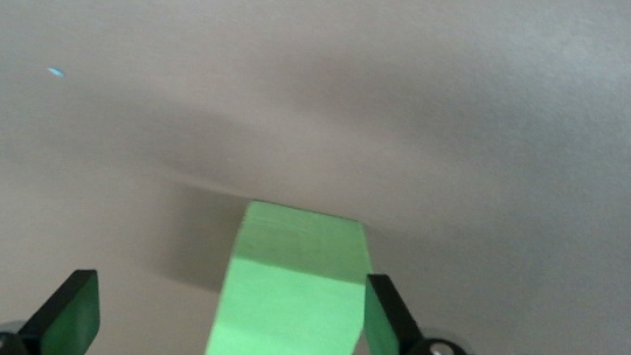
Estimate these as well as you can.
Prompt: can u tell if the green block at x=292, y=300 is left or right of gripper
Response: Right

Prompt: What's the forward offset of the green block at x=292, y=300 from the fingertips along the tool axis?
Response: 2.1 cm

